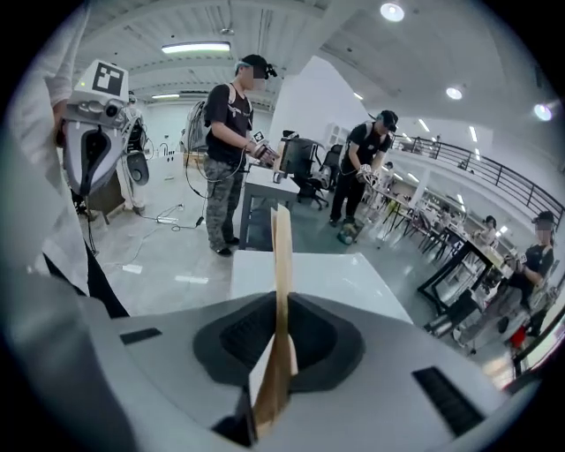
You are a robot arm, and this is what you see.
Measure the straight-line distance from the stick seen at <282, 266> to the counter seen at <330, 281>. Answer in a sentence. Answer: Between the stick seen at <282, 266> and the counter seen at <330, 281>, the distance is 24cm.
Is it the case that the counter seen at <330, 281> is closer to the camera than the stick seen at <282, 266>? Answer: No.
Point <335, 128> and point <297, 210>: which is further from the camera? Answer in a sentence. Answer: In this photo, of point <335, 128> and point <297, 210>, the more distant one is point <335, 128>.
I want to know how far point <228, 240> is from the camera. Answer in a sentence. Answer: The camera sees point <228, 240> at a depth of 137cm.
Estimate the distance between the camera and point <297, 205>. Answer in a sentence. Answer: The camera depth at point <297, 205> is 207cm.
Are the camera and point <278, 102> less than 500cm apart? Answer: Yes.
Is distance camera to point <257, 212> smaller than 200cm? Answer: Yes.
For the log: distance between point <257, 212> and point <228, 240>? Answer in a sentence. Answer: A string stretched from point <257, 212> to point <228, 240> would measure 47cm.
